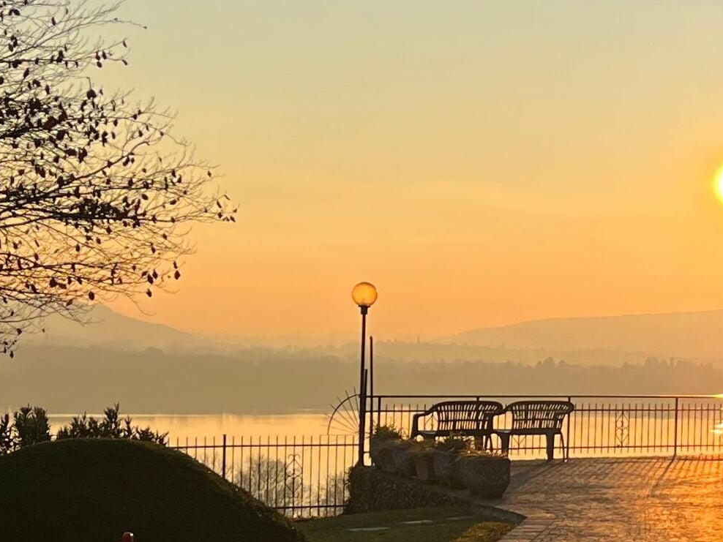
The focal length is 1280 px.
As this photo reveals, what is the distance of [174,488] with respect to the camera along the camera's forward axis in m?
8.86

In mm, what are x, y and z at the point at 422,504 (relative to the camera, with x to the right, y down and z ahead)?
(851, 3252, 17757)

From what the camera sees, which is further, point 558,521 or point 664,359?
point 664,359

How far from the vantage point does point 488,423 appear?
21130 mm

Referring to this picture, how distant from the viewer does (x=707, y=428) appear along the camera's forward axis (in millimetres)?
25354

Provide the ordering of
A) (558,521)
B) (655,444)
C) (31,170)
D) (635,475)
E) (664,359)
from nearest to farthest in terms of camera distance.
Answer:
(31,170), (558,521), (635,475), (655,444), (664,359)

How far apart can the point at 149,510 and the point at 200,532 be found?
0.38 metres

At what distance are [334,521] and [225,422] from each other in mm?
14040

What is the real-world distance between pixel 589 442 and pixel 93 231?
1431 cm

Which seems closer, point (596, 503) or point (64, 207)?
point (64, 207)

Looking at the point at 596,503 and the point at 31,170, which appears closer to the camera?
the point at 31,170

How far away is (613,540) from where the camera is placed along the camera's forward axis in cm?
1292

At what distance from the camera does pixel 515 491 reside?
57.3 ft

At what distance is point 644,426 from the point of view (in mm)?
26742

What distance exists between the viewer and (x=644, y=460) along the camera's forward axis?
22.9 m

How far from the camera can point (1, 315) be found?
12.0 meters

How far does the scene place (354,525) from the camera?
16630 mm

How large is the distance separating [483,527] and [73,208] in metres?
5.75

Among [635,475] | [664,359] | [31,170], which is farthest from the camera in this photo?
[664,359]

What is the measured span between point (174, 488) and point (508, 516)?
6.83 metres

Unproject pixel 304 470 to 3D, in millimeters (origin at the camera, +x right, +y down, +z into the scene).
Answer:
(-1017, 3584, 22877)

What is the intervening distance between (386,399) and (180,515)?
545 inches

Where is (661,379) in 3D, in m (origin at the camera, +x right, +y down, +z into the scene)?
(7.27, 2.63, 30.99)
